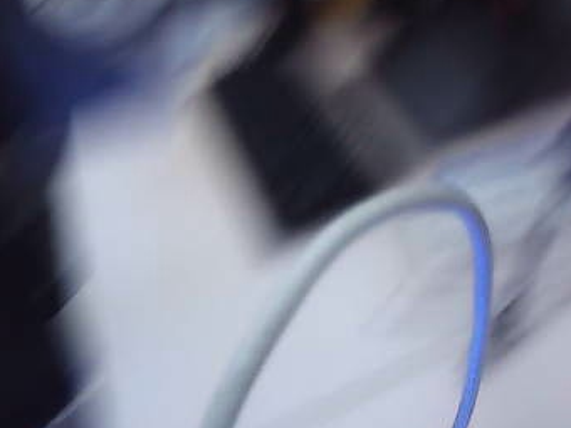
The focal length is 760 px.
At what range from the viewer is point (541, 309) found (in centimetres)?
63.4

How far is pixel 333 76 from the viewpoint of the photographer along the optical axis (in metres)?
1.026

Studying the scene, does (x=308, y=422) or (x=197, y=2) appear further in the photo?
(x=197, y=2)

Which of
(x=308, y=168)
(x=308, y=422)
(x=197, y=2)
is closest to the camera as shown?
(x=308, y=422)

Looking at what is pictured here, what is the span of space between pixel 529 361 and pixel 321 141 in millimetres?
388

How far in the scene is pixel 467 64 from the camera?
0.948 m

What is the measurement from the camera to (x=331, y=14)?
1085 millimetres

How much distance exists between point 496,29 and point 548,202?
12.16 inches

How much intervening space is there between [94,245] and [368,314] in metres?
0.363

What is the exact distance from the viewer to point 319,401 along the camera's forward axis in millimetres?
622

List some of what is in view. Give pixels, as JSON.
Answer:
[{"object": "cable", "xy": [247, 344]}]

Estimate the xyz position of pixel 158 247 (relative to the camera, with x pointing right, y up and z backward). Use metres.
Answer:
(-0.141, -0.038, -0.848)

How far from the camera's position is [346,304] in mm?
700

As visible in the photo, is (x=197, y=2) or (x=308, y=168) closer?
(x=308, y=168)

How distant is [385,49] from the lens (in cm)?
104.2

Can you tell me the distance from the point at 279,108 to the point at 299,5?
8.37 inches

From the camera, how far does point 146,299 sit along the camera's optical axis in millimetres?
783

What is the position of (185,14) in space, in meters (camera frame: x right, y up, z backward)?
(-0.171, 0.343, -1.315)
